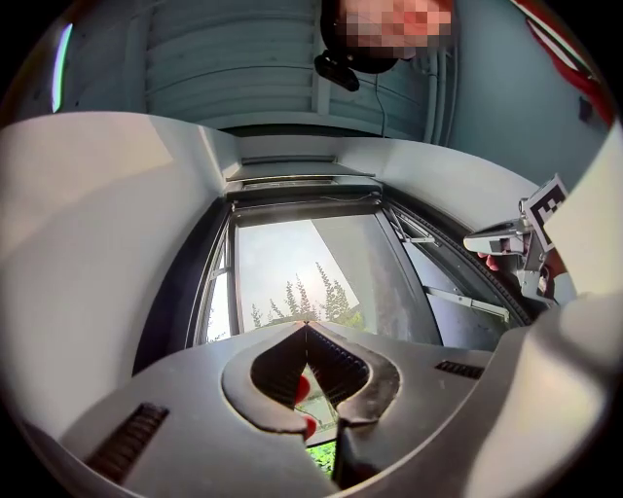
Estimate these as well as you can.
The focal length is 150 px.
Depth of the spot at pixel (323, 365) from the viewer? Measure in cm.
Seen from the camera, the spot at pixel (323, 365) lies at a depth of 8.1 cm.
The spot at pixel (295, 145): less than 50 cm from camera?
No
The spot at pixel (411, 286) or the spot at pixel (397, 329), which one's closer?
Of the spot at pixel (397, 329) and the spot at pixel (411, 286), the one in front from the camera's view is the spot at pixel (397, 329).
